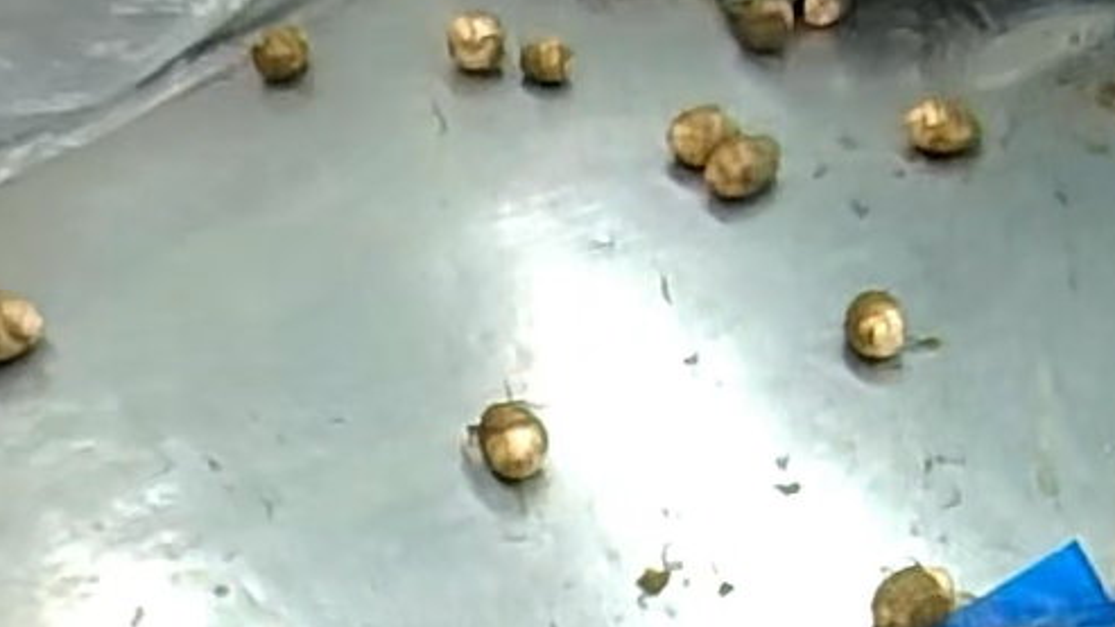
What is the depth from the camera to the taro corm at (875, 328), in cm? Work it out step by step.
Opposite edges: (875, 290), (875, 366)
Real span across the line of sight ≈ 4.3 cm
Span in the image = 366 - 290 = 76 px
Focal length ≈ 1480 px
Depth = focal length · real span / span in the image = 1480 · 4.3 / 76 = 83.7 cm
